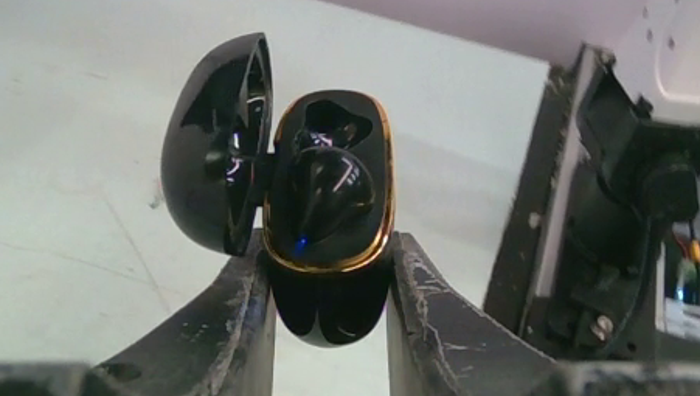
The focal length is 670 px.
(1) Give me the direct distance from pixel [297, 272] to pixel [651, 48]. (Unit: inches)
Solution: Looks like 13.2 in.
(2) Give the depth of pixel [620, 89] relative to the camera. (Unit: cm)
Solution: That's 41.0 cm.
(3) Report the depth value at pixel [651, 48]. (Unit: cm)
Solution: Its depth is about 37.7 cm.
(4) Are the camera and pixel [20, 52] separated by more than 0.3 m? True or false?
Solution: true
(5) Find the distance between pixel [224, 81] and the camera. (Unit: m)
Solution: Around 0.116 m.
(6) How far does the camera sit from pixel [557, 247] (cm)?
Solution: Depth: 50.6 cm.
